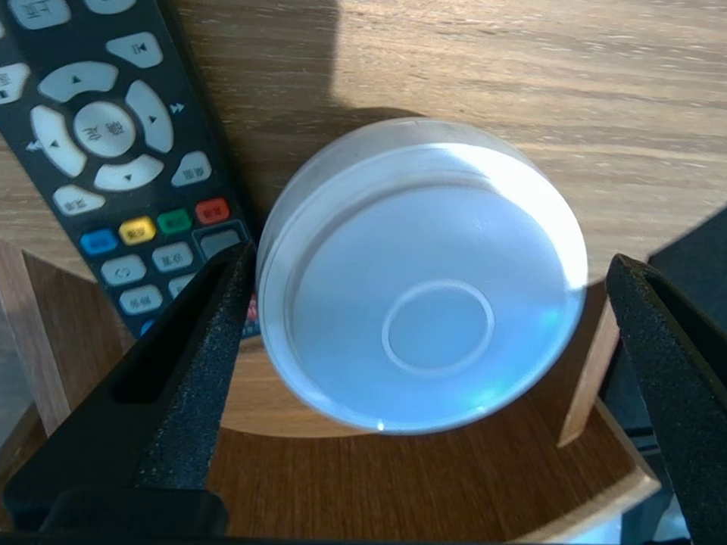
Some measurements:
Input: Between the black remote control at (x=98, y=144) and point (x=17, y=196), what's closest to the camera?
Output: The black remote control at (x=98, y=144)
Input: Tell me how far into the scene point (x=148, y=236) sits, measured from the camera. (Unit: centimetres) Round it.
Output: About 14 cm
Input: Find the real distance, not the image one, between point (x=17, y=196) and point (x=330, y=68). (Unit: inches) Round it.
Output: About 4 in
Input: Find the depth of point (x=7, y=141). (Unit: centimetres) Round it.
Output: About 12 cm
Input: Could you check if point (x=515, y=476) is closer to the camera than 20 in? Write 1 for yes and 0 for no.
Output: 1
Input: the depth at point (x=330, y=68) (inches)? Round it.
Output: About 5 in
